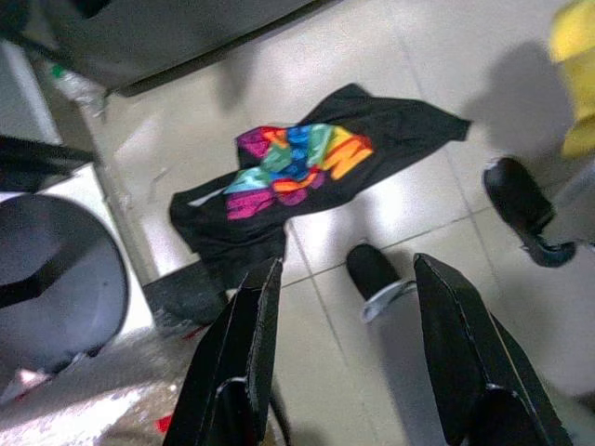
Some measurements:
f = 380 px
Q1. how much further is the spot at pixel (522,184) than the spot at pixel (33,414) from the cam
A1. 8.8 cm

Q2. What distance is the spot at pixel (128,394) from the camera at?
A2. 44.7 cm

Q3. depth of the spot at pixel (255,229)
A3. 63.1 cm

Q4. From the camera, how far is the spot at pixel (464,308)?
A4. 7.8 cm

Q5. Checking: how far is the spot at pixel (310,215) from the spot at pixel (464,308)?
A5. 57.6 cm

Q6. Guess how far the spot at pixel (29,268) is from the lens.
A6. 65.8 cm

